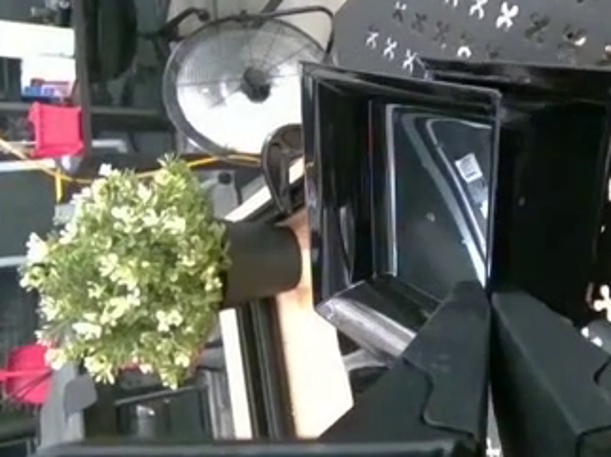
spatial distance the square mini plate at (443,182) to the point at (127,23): 12.3 ft.
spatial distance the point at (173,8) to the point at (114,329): 11.9 ft.
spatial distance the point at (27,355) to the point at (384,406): 12.5 ft.
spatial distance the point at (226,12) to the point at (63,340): 9.7 ft.
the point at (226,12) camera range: 10.6 ft.
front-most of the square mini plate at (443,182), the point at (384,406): The point at (384,406).
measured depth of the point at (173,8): 12.5 ft.
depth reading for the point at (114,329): 1.7 ft.
